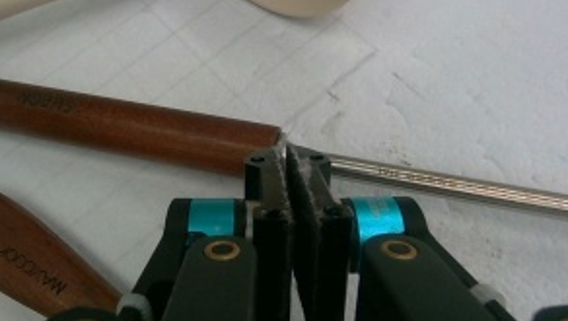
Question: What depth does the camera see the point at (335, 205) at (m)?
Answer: 0.080m, roughly.

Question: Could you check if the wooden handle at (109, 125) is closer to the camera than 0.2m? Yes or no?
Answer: Yes

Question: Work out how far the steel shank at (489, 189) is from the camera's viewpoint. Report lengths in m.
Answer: The steel shank at (489, 189) sits about 0.130m away.

